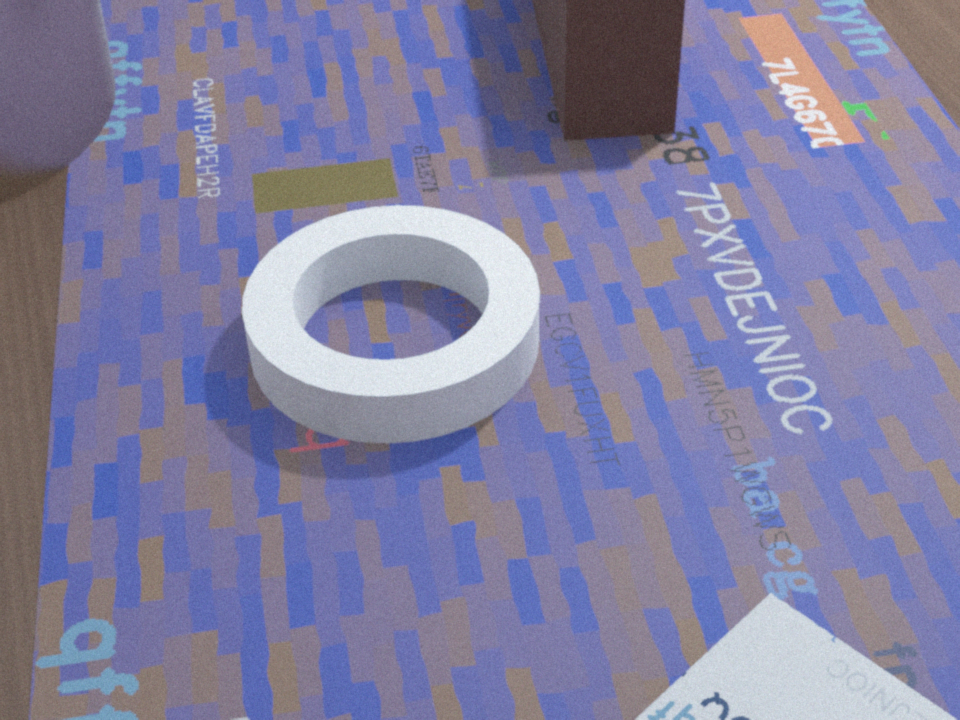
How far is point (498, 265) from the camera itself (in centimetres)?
57.2

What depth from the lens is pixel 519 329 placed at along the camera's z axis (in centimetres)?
54.4

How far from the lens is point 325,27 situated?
0.761 meters

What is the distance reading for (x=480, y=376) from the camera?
1.733 ft

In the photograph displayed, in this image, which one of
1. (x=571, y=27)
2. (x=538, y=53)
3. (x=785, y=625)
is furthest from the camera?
(x=538, y=53)

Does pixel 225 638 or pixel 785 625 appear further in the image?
pixel 225 638

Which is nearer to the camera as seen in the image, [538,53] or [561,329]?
[561,329]

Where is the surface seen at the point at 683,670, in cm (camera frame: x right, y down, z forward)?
(6.4, 9.8, 45.8)

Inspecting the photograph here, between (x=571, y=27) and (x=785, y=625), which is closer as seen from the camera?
(x=785, y=625)

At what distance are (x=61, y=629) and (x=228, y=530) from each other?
2.54 inches

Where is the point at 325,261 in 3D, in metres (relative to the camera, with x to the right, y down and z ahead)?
(-0.062, -0.039, 0.583)

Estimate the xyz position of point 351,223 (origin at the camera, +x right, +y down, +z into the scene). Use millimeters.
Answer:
(-53, -56, 595)

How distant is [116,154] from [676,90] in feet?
0.857

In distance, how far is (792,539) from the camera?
1.628ft

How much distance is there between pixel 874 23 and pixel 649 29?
6.73 inches

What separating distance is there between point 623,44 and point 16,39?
0.860 feet

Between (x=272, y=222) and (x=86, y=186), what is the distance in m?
0.093

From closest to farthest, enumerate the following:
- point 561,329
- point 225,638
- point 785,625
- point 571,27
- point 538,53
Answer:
1. point 785,625
2. point 225,638
3. point 561,329
4. point 571,27
5. point 538,53

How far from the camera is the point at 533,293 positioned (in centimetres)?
55.9

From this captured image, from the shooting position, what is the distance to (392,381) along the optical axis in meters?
0.524

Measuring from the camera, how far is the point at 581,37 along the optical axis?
64.2 centimetres

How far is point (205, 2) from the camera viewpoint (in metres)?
0.784
